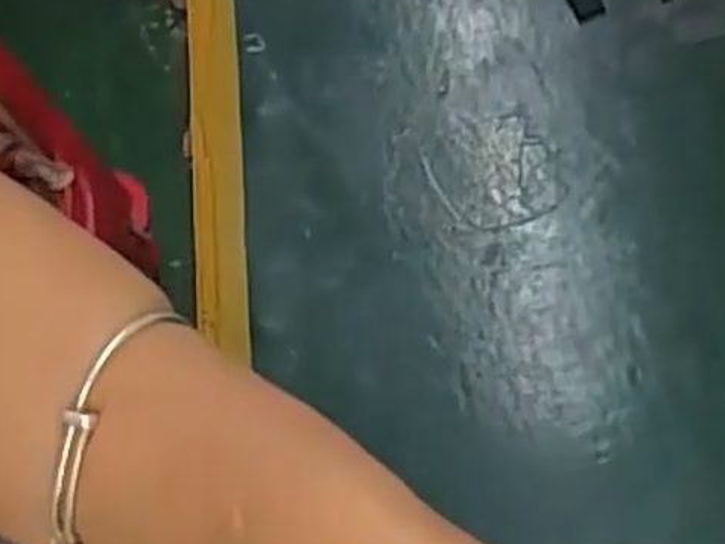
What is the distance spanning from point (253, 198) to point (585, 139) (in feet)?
0.364

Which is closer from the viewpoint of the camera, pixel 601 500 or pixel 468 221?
pixel 601 500

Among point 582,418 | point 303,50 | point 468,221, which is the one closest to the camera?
point 582,418

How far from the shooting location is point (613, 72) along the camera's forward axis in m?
0.326

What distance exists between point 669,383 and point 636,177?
72mm

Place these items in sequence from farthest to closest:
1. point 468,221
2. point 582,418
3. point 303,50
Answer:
1. point 303,50
2. point 468,221
3. point 582,418

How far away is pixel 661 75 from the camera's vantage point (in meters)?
0.324

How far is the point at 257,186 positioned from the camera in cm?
31.9

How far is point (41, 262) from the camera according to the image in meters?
0.278

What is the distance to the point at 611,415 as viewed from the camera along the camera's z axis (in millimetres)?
275

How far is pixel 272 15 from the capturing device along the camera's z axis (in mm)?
350

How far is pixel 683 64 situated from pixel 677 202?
0.182 ft

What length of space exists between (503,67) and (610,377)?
0.117 metres

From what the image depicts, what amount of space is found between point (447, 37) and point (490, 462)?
151mm

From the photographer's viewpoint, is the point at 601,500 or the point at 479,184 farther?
the point at 479,184

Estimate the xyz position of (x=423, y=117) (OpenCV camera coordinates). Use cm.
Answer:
(2.1, -5.2, 32.6)

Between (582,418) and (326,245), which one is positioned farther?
(326,245)

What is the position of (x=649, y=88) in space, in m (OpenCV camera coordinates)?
(0.098, -0.063, 0.322)

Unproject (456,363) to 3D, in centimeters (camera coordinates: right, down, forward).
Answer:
(2.8, 2.7, 28.9)

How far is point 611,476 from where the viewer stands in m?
0.276

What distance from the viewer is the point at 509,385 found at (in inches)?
11.16

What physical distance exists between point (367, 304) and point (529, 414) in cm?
6.0

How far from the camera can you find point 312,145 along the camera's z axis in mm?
324
